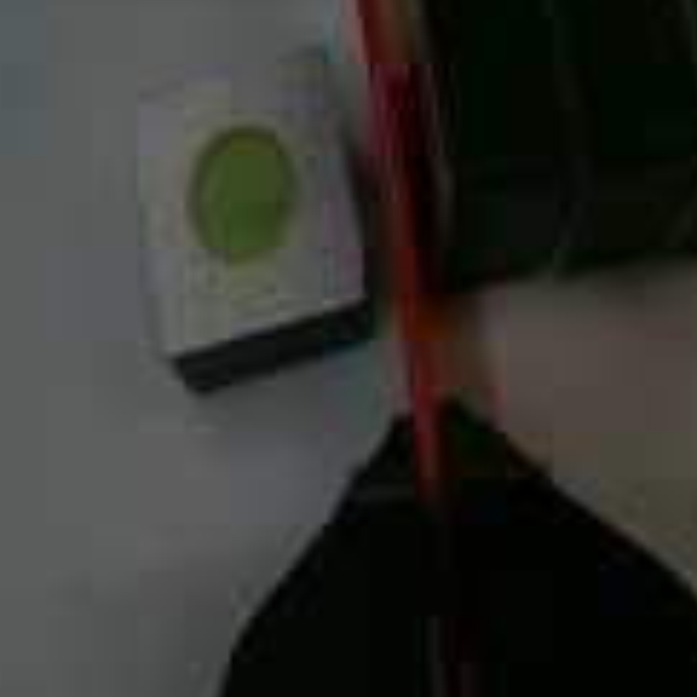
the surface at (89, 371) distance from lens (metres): 0.164
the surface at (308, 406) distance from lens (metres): 0.159
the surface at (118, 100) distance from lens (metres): 0.175
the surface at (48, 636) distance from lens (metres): 0.155
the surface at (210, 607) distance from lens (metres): 0.154
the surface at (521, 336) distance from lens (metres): 0.158
